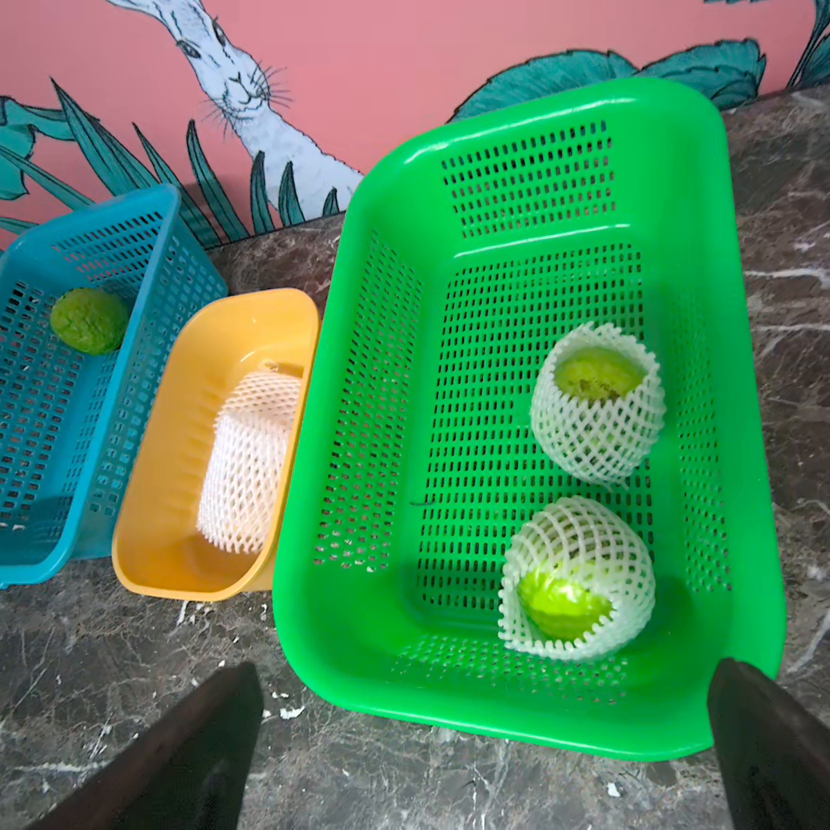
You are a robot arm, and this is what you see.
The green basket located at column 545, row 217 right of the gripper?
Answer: yes
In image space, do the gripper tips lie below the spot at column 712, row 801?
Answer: No.
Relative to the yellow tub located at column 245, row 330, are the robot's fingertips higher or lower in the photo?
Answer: The robot's fingertips are lower in the photo.
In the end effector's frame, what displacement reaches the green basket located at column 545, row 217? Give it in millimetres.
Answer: Shift 56 millimetres right, 59 millimetres up and 370 millimetres forward.
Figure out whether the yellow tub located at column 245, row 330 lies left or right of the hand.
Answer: Left for the yellow tub located at column 245, row 330.
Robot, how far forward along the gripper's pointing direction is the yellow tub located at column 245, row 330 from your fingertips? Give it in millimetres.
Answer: Approximately 381 millimetres.
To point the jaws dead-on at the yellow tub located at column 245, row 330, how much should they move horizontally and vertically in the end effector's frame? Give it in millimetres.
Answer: To center the yellow tub located at column 245, row 330 on the tool axis, the gripper moves 230 millimetres left and 37 millimetres down.
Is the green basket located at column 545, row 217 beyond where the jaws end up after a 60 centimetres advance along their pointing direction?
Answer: no
